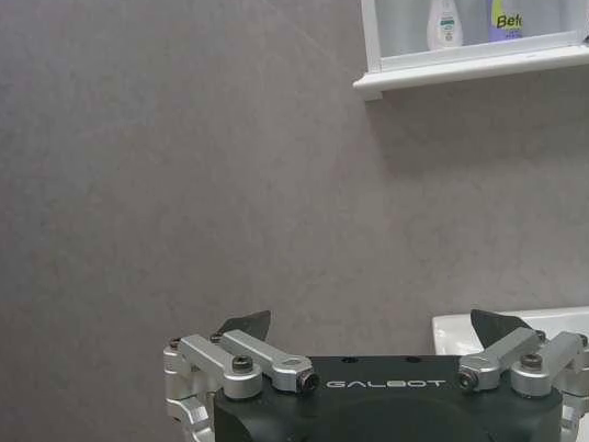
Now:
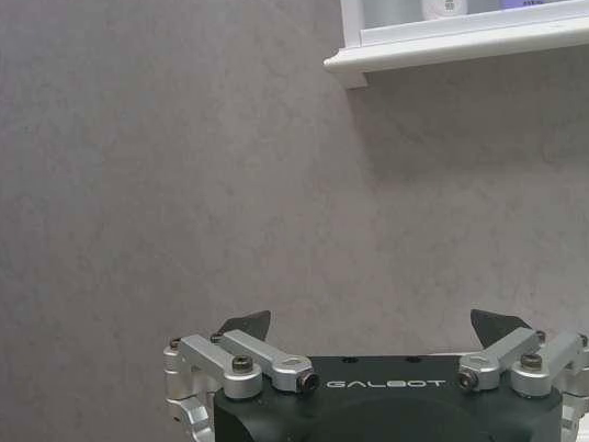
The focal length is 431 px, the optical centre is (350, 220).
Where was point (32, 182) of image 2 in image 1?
[99, 180]
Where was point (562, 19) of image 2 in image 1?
[535, 50]
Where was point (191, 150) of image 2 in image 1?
[236, 152]
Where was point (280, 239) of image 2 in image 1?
[310, 225]
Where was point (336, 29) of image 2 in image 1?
[359, 56]
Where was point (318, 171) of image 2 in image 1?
[342, 168]
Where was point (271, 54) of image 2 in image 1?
[303, 73]
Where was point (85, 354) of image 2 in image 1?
[143, 325]
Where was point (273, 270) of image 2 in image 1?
[305, 250]
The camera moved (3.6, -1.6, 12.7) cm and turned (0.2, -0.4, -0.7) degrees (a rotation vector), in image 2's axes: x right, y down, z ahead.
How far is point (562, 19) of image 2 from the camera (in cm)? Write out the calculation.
Match in image 1: (535, 50)
Lens distortion: small
With the camera's turn undone = (535, 50) rotated by (-0.2, 0.4, 0.7) degrees = (540, 54)
Disparity in y = 54 - 19 = 35 px
Pixels from centre = 54 - 220 = -166 px
Depth = (focal length * move down - pixels from centre * move ahead) / disparity = (431 * (-1.6) - (-166) * 12.7) / 35 = (-689.6 - (-2108.2)) / 35 = 1418.6 / 35 = 40.5 cm
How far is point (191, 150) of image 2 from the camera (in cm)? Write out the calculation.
Match in image 1: (236, 152)
Lens distortion: small
With the camera's turn undone = (236, 152) rotated by (-0.2, 0.4, 0.7) degrees = (240, 152)
Disparity in x = 240 - 191 = 49 px
Pixels from centre = 240 - 350 = -110 px
Depth = (focal length * move right - pixels from centre * move ahead) / disparity = (431 * 3.6 - (-110) * 12.7) / 49 = (1551.6 - (-1397)) / 49 = 2948.6 / 49 = 60.2 cm
